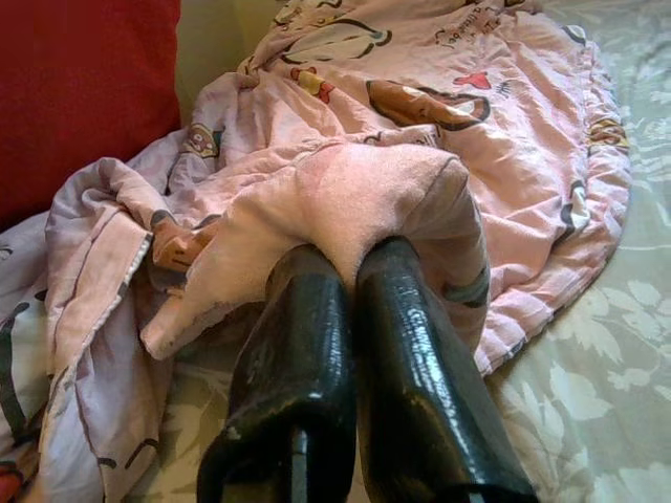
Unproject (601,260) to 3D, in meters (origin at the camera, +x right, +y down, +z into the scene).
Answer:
(0.283, 0.015, 0.436)

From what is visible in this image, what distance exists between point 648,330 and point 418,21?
29.52 inches

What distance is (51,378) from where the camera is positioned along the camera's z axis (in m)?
0.326

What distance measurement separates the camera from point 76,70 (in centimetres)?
47.4

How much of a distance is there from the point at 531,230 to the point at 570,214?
62 millimetres

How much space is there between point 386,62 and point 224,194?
1.507 ft

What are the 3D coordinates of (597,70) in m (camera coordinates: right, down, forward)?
(0.453, -0.297, 0.708)

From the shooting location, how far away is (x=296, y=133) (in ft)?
2.010

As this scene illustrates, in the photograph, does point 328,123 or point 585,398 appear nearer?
point 585,398

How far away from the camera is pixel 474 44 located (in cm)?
81.1

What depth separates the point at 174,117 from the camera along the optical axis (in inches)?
27.51

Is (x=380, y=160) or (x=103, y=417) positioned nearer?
(x=380, y=160)

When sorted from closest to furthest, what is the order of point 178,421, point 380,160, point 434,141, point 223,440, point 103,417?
point 223,440, point 380,160, point 103,417, point 178,421, point 434,141

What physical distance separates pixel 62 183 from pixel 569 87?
75.2 cm

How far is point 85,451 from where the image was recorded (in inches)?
11.48

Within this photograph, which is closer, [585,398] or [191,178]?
[585,398]

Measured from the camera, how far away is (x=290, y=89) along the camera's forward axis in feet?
2.416

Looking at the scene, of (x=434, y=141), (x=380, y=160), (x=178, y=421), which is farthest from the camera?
(x=434, y=141)

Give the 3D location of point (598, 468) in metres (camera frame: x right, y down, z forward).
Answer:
(0.197, 0.165, 0.307)

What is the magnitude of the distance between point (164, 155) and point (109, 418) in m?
0.400

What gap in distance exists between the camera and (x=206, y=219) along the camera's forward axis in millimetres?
448

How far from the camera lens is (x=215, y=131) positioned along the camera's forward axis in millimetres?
662

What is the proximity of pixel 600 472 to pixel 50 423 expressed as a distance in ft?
1.271
